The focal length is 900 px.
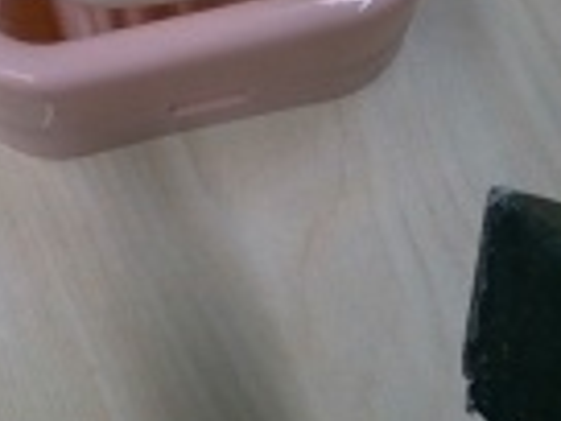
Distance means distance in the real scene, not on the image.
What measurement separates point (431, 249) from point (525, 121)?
30 millimetres

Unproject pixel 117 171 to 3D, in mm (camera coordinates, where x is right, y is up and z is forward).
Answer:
(-30, 7, 164)

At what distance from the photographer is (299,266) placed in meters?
0.164

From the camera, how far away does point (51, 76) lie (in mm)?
132

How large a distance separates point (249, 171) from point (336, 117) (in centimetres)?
1.9

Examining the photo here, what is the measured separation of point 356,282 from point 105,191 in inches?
1.89

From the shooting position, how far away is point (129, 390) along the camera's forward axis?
0.156m

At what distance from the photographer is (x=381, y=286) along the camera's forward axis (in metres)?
0.165

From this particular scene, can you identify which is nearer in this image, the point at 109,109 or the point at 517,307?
the point at 517,307

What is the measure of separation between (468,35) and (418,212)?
0.118 ft

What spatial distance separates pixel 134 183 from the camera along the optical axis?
0.537 ft

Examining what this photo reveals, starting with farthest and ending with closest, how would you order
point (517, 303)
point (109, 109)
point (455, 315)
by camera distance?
1. point (455, 315)
2. point (109, 109)
3. point (517, 303)

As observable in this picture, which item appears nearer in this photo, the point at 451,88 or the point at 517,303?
the point at 517,303

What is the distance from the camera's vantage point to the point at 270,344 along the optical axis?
160mm

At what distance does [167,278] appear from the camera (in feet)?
0.527

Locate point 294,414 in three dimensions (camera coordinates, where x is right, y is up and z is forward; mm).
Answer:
(2, -35, 159)

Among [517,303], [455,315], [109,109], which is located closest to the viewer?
[517,303]

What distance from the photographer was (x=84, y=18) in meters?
0.145

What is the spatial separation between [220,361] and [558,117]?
7.6 cm

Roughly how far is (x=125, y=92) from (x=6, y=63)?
20 millimetres

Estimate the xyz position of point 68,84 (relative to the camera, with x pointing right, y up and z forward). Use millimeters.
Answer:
(-32, 19, 133)

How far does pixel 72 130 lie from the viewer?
0.491 feet
